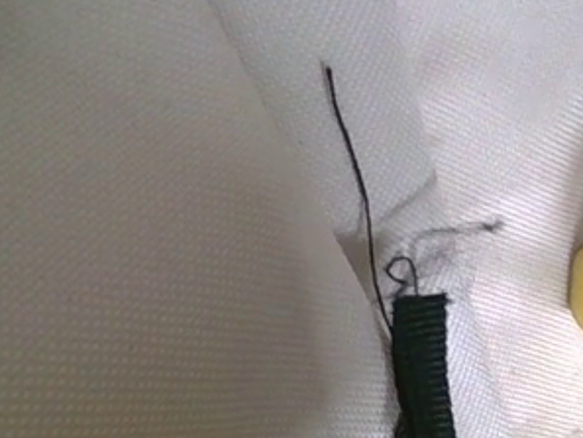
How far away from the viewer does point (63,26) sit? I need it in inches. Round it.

Estimated at 4 inches.

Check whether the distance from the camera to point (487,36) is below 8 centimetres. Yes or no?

No

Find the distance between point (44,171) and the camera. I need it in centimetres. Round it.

I'd say 10 centimetres.

